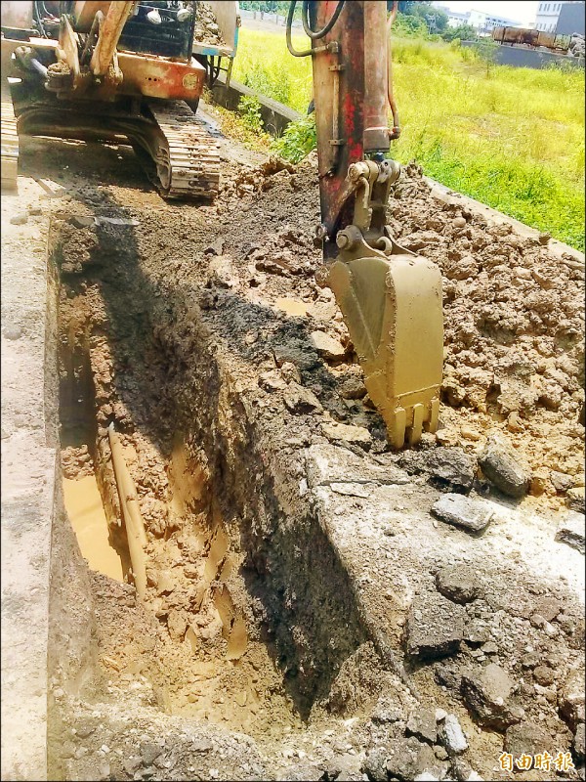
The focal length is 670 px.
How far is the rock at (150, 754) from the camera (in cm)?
221.4
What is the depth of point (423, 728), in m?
2.150
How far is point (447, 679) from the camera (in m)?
2.338
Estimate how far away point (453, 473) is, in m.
3.146
